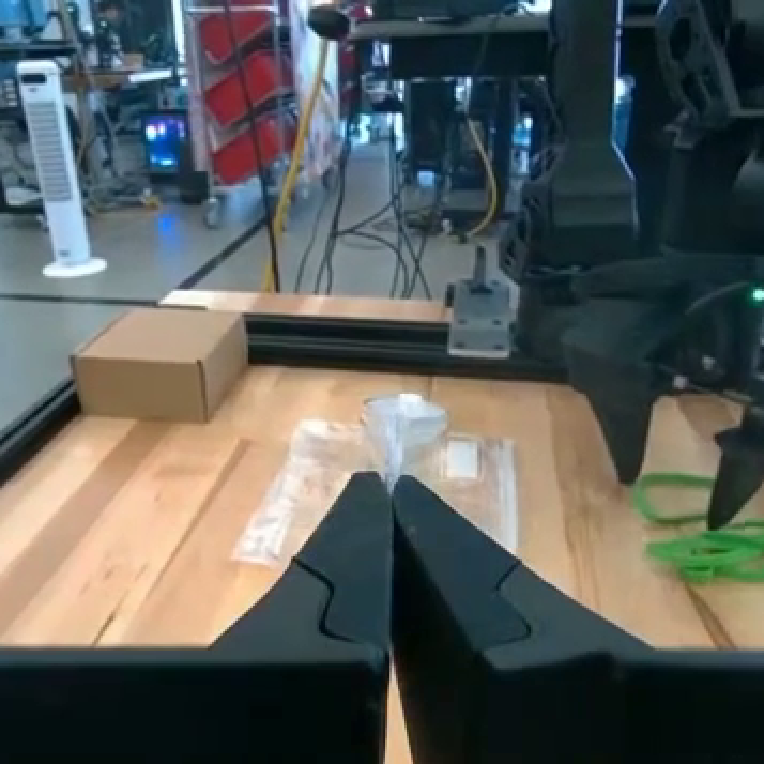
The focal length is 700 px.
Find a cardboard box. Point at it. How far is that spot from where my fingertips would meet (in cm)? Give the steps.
Where the fingertips would meet: pixel (386, 513), depth: about 11.0 cm
Cardboard box: pixel (157, 367), depth: about 51.2 cm
Forward = object depth - fingertip depth = 51.2 - 11.0 = 40.2 cm
Right of the fingertips: about -13.2 cm
Down from the fingertips: about -3.7 cm
Distance = sqrt(forward^2 + right^2 + down^2) = sqrt(40.2^2 + (-13.2)^2 + (-3.7)^2) = 42.5 cm
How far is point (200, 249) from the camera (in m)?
3.591
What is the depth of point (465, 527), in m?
0.085
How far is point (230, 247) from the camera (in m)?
3.523
